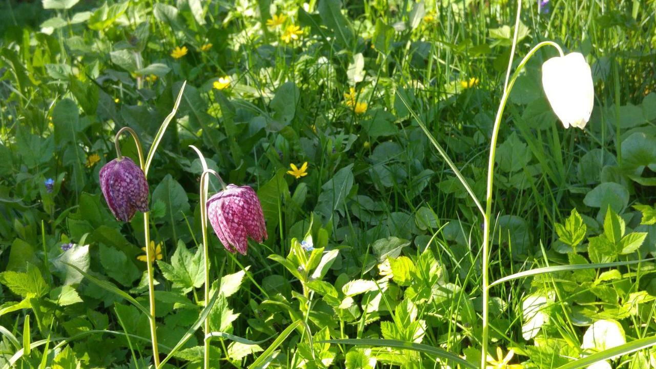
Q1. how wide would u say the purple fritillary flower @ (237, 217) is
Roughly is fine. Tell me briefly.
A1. Close to 1 in.

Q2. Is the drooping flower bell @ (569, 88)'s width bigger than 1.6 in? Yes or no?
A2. no

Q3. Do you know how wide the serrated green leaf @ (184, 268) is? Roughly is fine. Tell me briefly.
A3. Something like 1 in.

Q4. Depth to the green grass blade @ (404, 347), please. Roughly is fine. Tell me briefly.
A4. Roughly 21 in from the viewpoint.

